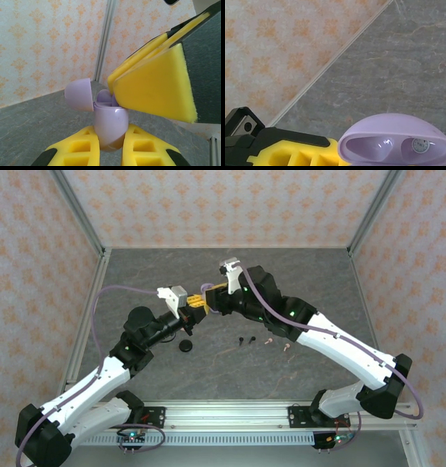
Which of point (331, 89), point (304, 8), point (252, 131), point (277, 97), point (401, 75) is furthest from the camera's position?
point (277, 97)

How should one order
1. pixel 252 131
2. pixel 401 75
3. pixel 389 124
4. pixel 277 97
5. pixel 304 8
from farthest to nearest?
pixel 277 97
pixel 304 8
pixel 401 75
pixel 252 131
pixel 389 124

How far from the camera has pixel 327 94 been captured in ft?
2.120

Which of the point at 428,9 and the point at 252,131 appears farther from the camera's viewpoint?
the point at 428,9

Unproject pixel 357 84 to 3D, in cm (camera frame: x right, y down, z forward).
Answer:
(5.4, 0.3, 61.3)

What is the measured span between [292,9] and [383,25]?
0.805 ft

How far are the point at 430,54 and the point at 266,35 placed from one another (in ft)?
1.317

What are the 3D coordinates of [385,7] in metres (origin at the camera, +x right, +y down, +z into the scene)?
(0.150, -0.227, 0.754)

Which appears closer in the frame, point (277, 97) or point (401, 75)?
point (401, 75)

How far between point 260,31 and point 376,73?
299 millimetres

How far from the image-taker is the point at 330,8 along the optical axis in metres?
0.743

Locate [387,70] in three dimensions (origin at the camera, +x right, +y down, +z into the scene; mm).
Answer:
(123, -31, 596)

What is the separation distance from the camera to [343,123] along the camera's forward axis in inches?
22.11

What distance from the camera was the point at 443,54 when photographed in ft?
1.778

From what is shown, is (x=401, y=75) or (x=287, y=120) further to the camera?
(x=287, y=120)

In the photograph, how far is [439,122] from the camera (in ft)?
1.484

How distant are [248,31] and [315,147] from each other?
56.1cm

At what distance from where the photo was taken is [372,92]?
0.577 metres

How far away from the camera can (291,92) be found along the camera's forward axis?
2.524 feet

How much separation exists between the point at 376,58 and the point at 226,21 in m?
0.349

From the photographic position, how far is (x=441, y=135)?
97mm

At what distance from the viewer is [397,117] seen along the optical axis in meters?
0.104

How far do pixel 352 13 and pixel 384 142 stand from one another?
73.3cm
